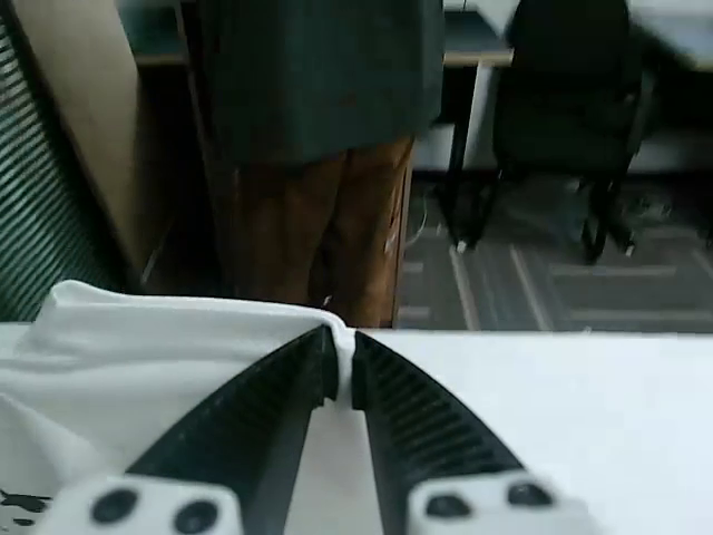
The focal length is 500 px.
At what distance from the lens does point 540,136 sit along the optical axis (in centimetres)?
167.6

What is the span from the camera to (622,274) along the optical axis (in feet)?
5.88

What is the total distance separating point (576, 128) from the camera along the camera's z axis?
1670 millimetres

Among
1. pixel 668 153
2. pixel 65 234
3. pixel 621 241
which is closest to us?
pixel 65 234

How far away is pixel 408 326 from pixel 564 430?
1.14m

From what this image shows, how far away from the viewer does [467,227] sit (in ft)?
6.72

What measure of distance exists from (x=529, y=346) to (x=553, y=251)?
4.747 ft

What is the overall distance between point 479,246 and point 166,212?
1.18 m

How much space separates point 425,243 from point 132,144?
1.08 metres

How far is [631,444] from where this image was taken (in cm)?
47.4

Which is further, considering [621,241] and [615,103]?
[621,241]

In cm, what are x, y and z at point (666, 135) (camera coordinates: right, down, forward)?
(128.5, -56.9, 216.8)

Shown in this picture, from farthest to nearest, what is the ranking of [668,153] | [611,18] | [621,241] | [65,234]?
[668,153], [621,241], [611,18], [65,234]

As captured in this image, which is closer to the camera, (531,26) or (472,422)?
(472,422)

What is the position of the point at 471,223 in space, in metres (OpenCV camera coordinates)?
(0.427, -0.183, 2.062)

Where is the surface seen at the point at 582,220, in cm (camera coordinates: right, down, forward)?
(88.2, -19.7, 207.5)

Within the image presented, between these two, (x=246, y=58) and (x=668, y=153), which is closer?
(x=246, y=58)

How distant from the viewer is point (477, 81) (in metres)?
2.05

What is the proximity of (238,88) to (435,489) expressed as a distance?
819 mm

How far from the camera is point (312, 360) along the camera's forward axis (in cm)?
12.0

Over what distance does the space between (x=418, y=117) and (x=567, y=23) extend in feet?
3.20

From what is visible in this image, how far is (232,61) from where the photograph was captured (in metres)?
0.78

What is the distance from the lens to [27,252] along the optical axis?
1168mm
